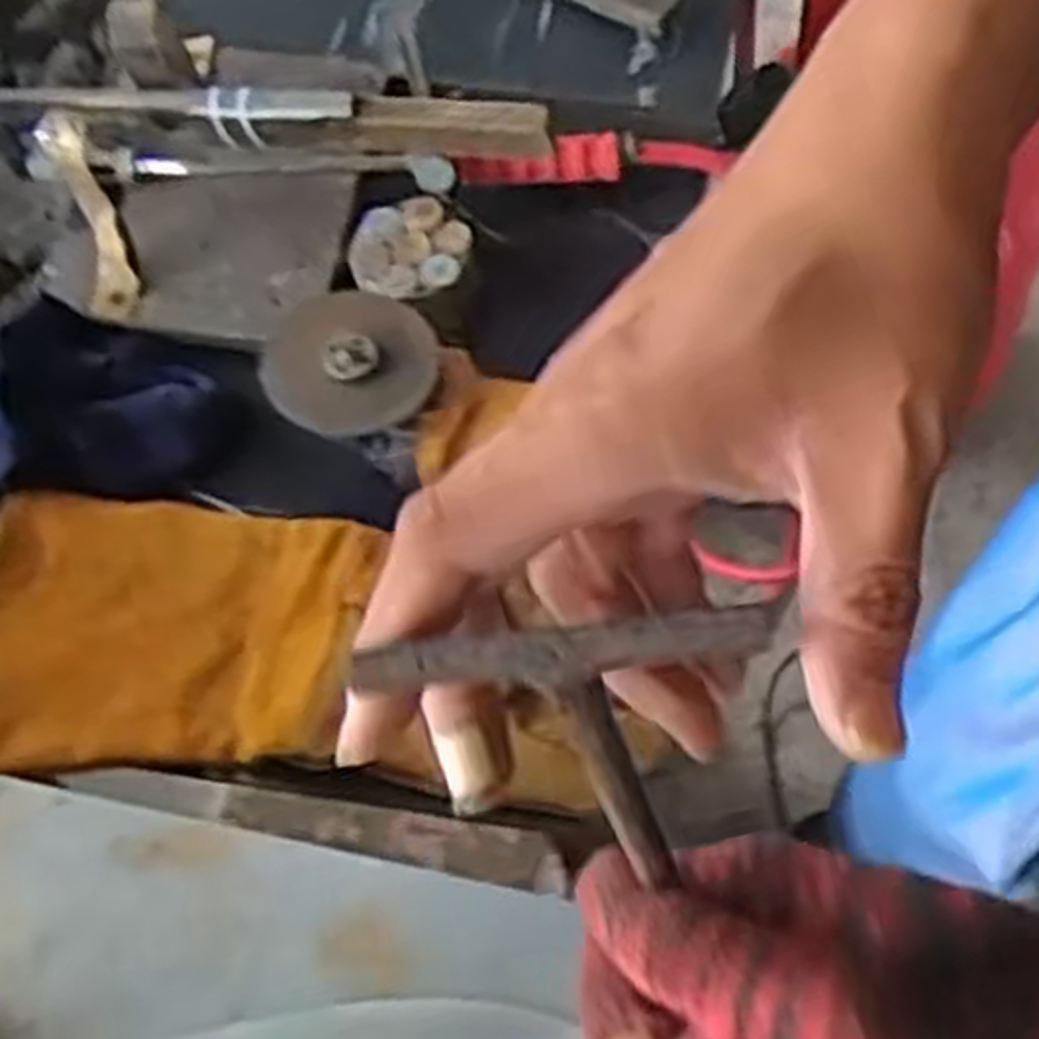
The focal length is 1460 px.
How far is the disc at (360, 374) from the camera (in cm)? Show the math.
Edge pixels: (258, 364), (441, 364)
Physical size ≈ 10.2 cm
Size in the image = 441 - 258 = 183 px
Distance = focal length * physical size / size in the image = 1460 * 10.2 / 183 = 81.4 cm
